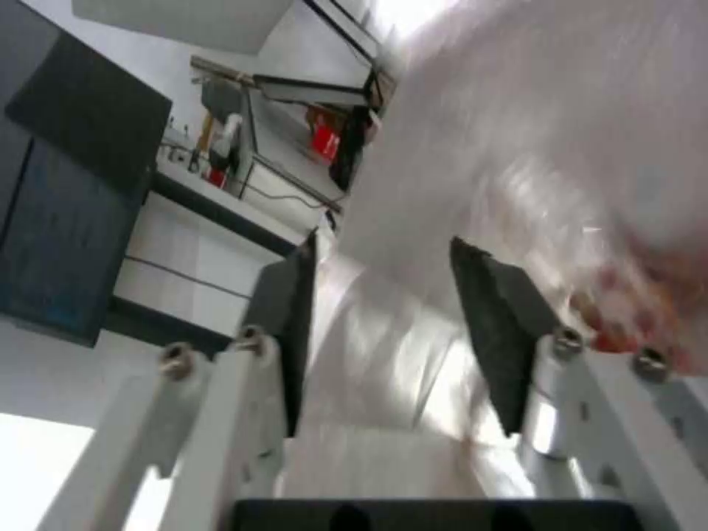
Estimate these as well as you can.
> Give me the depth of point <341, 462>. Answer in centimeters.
28.0
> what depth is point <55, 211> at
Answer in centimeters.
70.9
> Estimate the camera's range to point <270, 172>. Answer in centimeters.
187.6
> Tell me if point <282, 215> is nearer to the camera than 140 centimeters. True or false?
false
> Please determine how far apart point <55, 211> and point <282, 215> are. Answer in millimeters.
1138
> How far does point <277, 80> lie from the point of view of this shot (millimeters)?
2567
